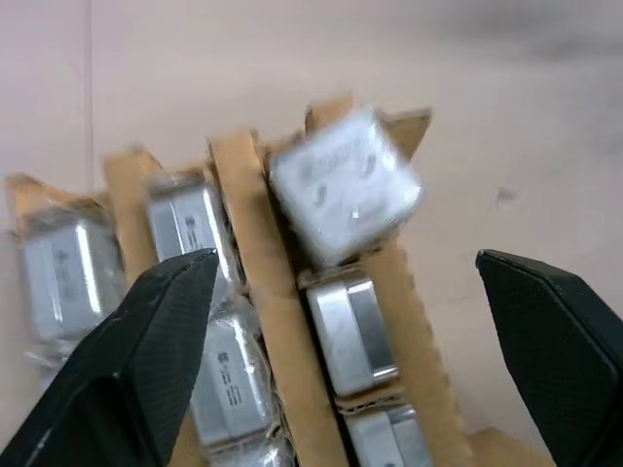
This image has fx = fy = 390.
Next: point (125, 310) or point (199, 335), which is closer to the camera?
The closer one is point (125, 310).
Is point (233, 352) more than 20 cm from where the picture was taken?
No
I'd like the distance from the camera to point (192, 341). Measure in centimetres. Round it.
Around 8 cm.
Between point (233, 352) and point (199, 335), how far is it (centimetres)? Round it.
About 5 cm.
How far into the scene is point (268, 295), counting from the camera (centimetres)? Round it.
Roughly 14 cm from the viewpoint.
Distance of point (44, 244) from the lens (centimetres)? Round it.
About 14 cm from the camera.
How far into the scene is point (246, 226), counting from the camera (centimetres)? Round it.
15 cm from the camera.
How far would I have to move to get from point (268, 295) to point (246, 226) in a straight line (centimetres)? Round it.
About 3 cm apart.
